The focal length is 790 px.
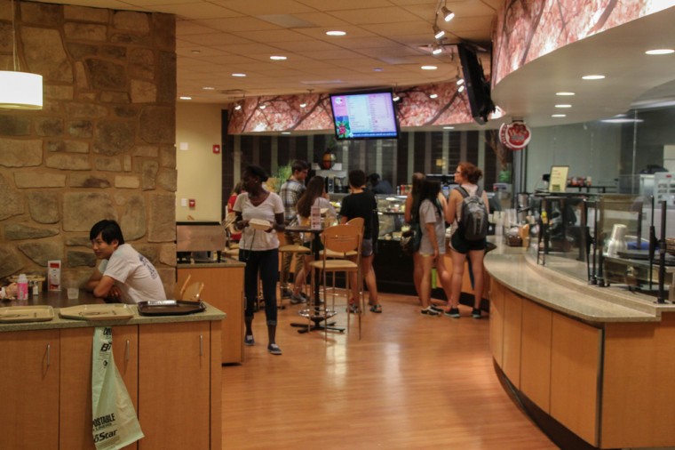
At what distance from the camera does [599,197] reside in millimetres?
4801

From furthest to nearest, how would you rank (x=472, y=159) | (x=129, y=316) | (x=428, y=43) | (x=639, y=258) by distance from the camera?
(x=472, y=159), (x=428, y=43), (x=639, y=258), (x=129, y=316)

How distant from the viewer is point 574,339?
14.3 feet

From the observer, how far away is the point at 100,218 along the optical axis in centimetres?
584

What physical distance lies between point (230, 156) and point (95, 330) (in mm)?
10506

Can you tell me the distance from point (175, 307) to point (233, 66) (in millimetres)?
5664

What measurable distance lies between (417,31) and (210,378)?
405cm

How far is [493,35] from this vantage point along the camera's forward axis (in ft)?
21.8

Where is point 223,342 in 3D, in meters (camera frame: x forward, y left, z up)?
(6.39, 0.93, -0.95)

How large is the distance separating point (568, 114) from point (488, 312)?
2427mm

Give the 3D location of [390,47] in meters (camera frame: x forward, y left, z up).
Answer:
(7.73, -0.52, 1.74)

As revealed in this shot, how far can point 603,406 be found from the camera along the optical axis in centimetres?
414

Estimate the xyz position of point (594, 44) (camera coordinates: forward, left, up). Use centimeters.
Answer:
(424, -138, 97)

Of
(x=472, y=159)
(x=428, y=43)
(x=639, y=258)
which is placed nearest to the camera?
(x=639, y=258)

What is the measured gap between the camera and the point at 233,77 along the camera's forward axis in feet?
34.0

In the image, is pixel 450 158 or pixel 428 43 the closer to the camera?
pixel 428 43

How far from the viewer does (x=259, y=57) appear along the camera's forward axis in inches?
335

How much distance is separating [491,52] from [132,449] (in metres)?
5.02

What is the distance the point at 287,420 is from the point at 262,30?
3.49 meters

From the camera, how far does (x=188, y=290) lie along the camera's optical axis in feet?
14.8

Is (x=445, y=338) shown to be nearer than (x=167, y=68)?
No

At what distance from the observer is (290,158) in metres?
13.9
